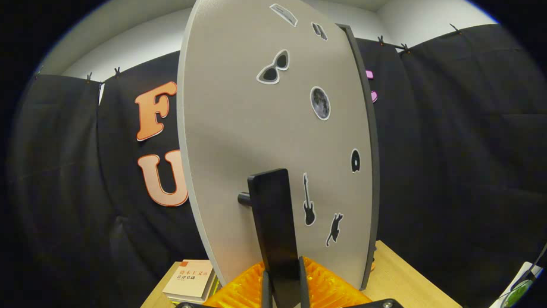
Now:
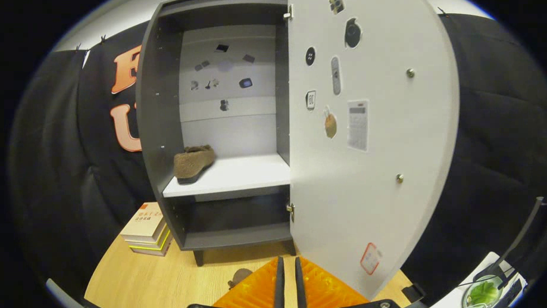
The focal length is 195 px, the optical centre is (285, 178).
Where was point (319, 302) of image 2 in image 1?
on the gripper
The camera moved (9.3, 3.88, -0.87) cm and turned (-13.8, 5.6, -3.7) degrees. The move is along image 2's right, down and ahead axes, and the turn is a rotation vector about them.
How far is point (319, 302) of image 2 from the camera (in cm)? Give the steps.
Match in image 1: it moves with the camera, so can't triangulate
Depth by eye ≈ 7.7 cm
